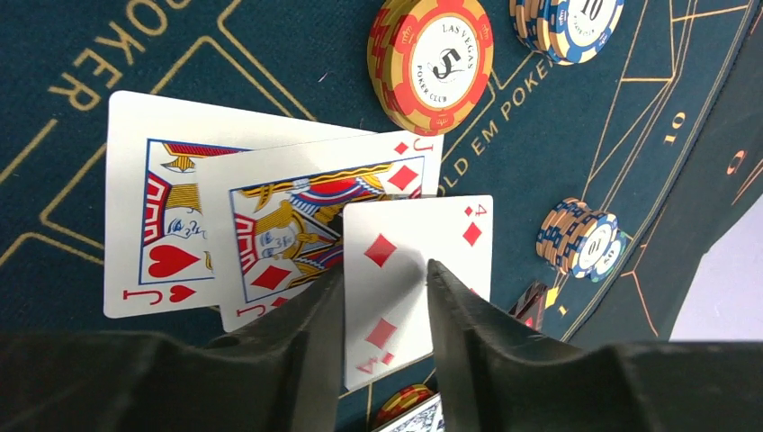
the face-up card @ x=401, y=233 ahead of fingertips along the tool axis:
13mm
